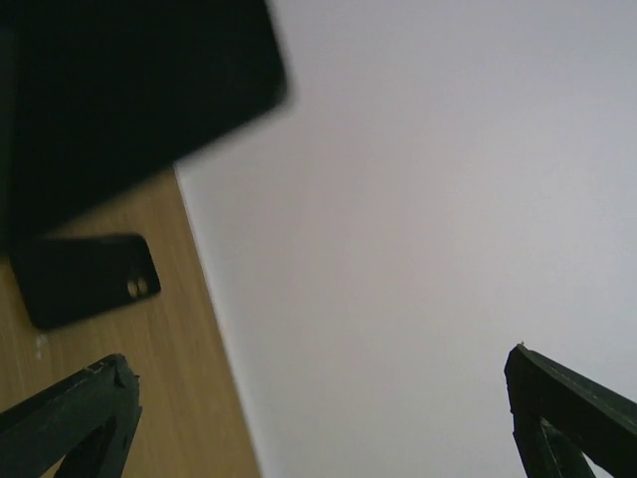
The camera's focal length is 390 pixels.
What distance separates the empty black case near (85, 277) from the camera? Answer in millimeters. 365 millimeters
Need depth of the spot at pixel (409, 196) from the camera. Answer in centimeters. 50.7 centimeters
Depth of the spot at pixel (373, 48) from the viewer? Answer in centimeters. 52.4 centimeters
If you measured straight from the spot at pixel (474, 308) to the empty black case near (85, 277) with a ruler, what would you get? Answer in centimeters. 43.3 centimeters
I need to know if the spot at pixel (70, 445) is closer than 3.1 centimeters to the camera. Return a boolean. False
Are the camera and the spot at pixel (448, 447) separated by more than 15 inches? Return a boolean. True
